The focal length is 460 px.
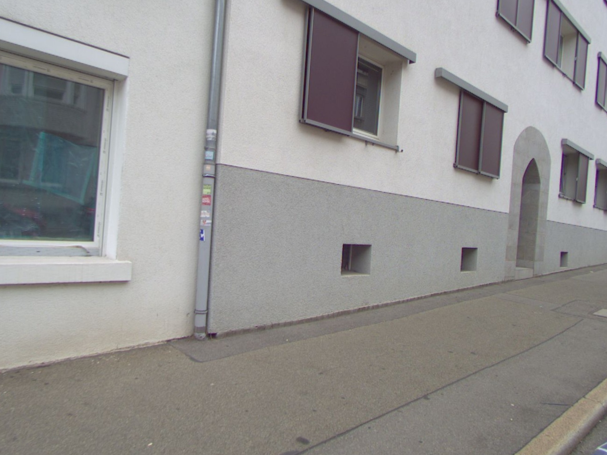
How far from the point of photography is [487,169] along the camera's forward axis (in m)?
8.77

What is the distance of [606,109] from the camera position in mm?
14991

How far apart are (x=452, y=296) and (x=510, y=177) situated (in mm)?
3366

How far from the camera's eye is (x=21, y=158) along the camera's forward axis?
11.3 feet

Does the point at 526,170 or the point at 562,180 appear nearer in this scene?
the point at 526,170

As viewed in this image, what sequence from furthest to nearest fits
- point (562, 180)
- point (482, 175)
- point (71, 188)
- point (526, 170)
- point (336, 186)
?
point (562, 180)
point (526, 170)
point (482, 175)
point (336, 186)
point (71, 188)

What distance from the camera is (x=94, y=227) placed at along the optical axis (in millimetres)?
3886

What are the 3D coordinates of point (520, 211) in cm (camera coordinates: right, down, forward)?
(444, -33, 1034)

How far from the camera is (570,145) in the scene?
42.8ft

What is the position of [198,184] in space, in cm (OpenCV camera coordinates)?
(-104, -41, 446)

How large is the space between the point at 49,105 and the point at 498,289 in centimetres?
789

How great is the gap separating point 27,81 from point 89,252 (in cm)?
144

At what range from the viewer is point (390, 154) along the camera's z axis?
21.9 feet

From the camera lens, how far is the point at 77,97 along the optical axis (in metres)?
3.68

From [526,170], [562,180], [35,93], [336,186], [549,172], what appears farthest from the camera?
[562,180]

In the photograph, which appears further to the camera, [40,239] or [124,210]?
[124,210]

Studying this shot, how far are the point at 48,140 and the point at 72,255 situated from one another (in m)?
0.95

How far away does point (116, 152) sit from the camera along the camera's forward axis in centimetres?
395

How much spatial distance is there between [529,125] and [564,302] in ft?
12.8

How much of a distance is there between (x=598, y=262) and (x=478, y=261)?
829 centimetres

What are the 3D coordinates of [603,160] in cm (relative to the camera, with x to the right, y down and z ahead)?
(881, -195, 1513)

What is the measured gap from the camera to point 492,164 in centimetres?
893

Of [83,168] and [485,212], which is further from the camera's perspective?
[485,212]
